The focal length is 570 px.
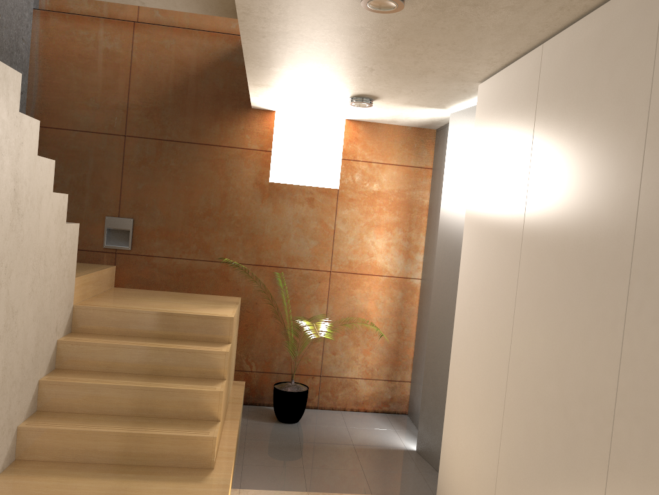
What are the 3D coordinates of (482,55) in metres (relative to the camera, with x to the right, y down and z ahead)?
(0.77, -0.96, 2.87)

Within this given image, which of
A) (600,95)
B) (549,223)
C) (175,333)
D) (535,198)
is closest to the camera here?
(600,95)

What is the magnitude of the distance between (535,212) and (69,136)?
3794 mm

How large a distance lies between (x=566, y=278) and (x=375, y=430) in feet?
9.21

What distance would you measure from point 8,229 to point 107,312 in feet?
3.88

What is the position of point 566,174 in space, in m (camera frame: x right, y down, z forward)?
(0.94, -0.29, 2.26)

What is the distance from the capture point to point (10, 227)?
275cm

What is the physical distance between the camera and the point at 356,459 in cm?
398

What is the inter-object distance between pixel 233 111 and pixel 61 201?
1.83 meters

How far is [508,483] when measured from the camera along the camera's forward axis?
253 cm

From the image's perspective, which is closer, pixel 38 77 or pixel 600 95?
pixel 600 95

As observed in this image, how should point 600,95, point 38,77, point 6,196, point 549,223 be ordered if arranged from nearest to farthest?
point 600,95 < point 549,223 < point 6,196 < point 38,77

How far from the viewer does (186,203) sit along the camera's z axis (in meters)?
4.78

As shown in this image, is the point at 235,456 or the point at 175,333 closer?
the point at 235,456

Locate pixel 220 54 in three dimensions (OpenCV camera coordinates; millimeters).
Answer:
(-909, -1606, 4756)

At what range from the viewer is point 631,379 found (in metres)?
1.76

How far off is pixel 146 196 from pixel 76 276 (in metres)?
1.13

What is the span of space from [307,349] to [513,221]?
2.40 meters

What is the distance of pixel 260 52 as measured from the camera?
318 centimetres

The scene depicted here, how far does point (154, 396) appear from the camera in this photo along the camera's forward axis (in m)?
3.35

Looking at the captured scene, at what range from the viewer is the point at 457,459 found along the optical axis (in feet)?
10.4

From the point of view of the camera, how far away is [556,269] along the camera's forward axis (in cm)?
227

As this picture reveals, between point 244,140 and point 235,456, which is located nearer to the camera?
point 235,456
